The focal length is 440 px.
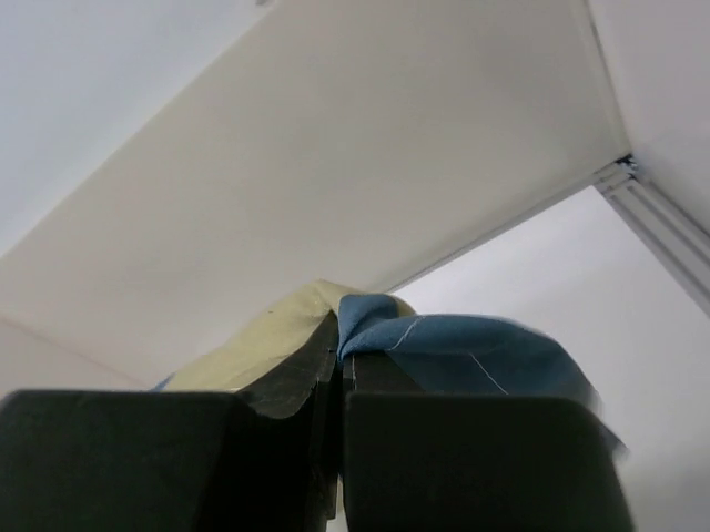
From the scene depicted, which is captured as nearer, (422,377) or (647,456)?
(422,377)

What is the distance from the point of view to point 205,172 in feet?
2.298

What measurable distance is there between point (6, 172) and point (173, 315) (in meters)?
0.381

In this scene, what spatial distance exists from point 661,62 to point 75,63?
0.755m

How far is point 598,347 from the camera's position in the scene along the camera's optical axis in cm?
60.7

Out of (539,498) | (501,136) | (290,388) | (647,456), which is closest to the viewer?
(539,498)

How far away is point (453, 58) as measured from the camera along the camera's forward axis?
63.0 cm

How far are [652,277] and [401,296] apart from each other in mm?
441

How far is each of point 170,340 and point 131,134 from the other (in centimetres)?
49.1

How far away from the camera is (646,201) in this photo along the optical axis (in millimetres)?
707

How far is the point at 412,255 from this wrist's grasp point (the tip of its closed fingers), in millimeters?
738

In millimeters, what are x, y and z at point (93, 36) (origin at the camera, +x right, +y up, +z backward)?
(-367, 307, -582)

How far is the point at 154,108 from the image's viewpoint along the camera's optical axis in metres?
0.649

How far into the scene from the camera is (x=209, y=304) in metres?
0.902

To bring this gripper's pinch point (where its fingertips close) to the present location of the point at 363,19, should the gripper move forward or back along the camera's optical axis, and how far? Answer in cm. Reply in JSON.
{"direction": "forward", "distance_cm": 43.1}

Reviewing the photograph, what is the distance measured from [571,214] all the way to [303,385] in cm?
79.1

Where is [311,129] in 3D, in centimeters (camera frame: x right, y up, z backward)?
(-8.3, 20.8, -67.5)

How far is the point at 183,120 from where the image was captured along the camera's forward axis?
63.9cm

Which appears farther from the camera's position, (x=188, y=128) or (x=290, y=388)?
(x=188, y=128)

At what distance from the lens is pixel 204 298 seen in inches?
35.07

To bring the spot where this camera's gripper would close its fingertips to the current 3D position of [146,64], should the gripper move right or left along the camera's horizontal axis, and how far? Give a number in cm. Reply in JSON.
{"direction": "left", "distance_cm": 30.3}

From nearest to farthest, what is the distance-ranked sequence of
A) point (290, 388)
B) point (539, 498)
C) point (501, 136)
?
point (539, 498), point (290, 388), point (501, 136)

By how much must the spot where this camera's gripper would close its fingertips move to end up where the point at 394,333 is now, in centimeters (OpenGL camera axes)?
(1.3, 0.3, 4.6)

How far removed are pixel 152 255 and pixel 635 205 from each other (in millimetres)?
846

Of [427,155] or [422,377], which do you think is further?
[427,155]

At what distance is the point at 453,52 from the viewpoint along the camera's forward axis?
625 mm

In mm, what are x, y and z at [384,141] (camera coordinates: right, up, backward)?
(31, 197, -704)
